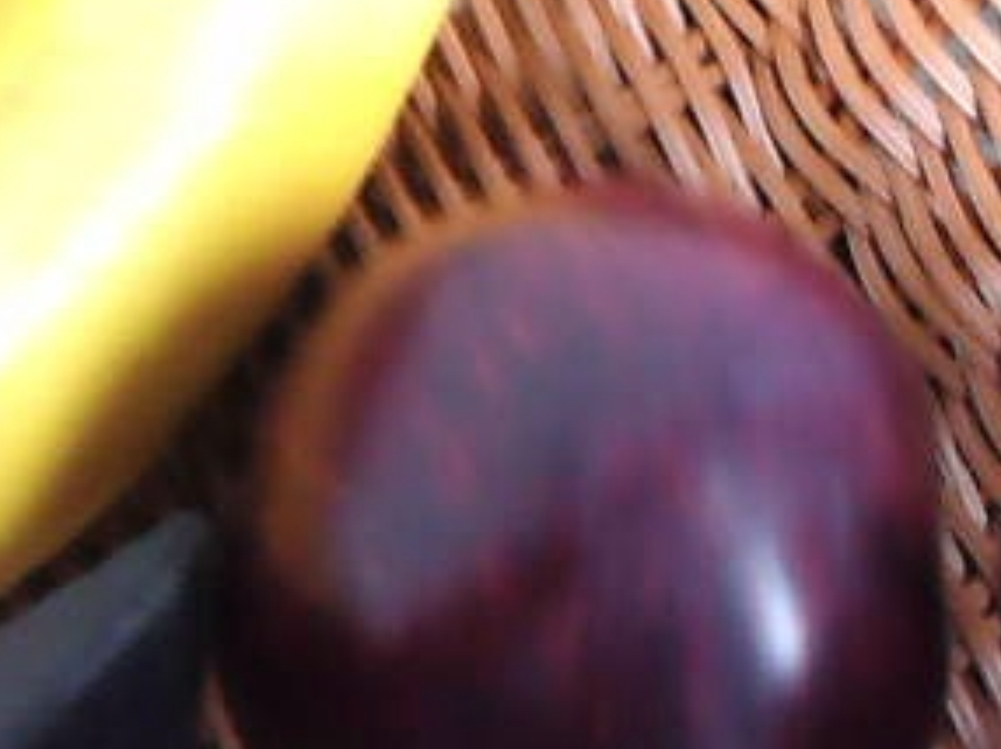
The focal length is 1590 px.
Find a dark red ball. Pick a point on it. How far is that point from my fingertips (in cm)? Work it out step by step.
Where the fingertips would meet: at (627, 551), depth ≈ 12.3 cm
Dark red ball: at (582, 621), depth ≈ 10.8 cm
Forward = object depth - fingertip depth = 10.8 - 12.3 = -1.5 cm
Right of the fingertips ≈ -0.3 cm
Down from the fingertips ≈ 0.1 cm
Distance = √(forward² + right² + down²) = √((-1.5)² + (-0.3)² + 0.1²) = 1.5 cm
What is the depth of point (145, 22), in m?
0.134
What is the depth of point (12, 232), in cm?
12.8
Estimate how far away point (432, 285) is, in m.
0.118
